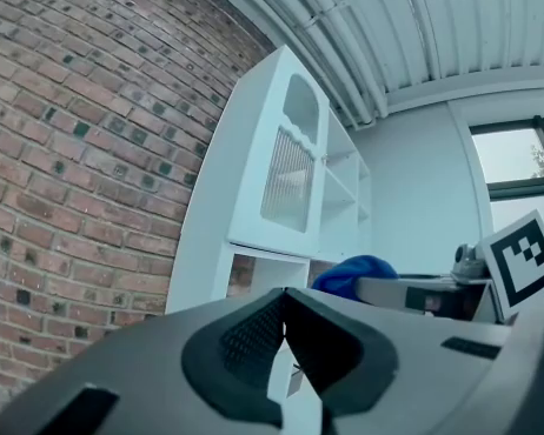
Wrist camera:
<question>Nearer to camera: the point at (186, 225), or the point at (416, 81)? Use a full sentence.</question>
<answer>Of the point at (416, 81) and the point at (186, 225), the one nearer the lens is the point at (186, 225).</answer>
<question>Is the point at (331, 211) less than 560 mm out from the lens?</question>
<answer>No.</answer>
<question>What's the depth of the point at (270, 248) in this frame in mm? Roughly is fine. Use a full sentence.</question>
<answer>Seen from the camera, the point at (270, 248) lies at a depth of 382 mm.</answer>
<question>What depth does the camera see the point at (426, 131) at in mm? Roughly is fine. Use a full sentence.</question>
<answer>The point at (426, 131) has a depth from the camera of 1089 mm.</answer>
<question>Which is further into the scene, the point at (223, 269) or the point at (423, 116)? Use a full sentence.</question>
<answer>Of the point at (223, 269) and the point at (423, 116), the more distant from the viewpoint is the point at (423, 116).</answer>
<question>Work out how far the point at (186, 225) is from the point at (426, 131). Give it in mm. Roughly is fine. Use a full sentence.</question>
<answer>distance from the point at (186, 225) to the point at (426, 131) is roughly 1829 mm</answer>
